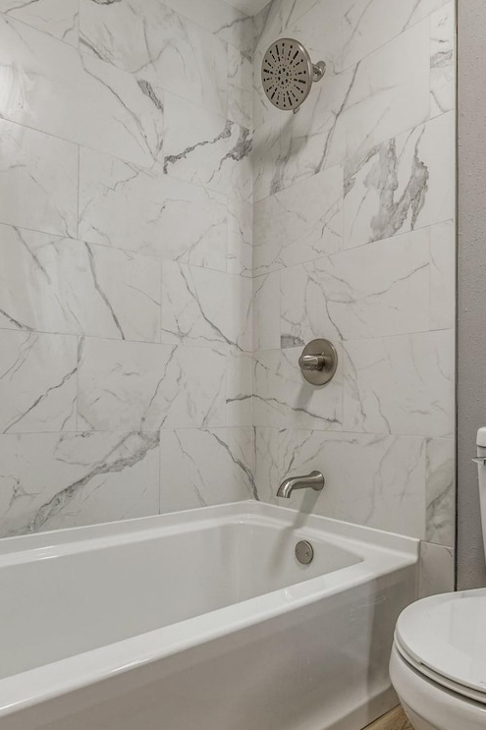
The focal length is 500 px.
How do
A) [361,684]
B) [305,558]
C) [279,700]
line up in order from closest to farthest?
[279,700] → [361,684] → [305,558]

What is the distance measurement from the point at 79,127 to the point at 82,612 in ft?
5.13

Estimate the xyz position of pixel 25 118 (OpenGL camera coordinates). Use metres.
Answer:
(-0.67, 0.75, -1.58)

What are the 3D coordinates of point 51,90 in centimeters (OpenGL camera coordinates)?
(-61, 86, -164)

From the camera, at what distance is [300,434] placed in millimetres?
1924

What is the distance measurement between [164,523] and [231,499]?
340 millimetres

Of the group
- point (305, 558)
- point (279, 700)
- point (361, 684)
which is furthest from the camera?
point (305, 558)

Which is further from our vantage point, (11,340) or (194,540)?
(194,540)

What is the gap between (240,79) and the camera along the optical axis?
2.22m

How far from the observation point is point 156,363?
6.00 ft

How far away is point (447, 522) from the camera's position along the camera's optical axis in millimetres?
1460

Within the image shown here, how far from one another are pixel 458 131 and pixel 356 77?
0.49m

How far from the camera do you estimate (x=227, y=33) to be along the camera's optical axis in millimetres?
2185

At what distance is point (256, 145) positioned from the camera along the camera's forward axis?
87.2 inches

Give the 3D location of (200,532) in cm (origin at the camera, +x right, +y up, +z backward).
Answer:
(-16, -63, -183)

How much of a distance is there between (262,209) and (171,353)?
0.76m

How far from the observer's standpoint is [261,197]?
218 cm

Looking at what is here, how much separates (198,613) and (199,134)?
183 cm

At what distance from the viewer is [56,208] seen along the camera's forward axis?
1617mm

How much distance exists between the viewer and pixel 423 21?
5.38 ft

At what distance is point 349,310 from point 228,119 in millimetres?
998

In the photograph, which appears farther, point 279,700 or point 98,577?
point 98,577

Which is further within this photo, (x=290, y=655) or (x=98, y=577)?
(x=98, y=577)
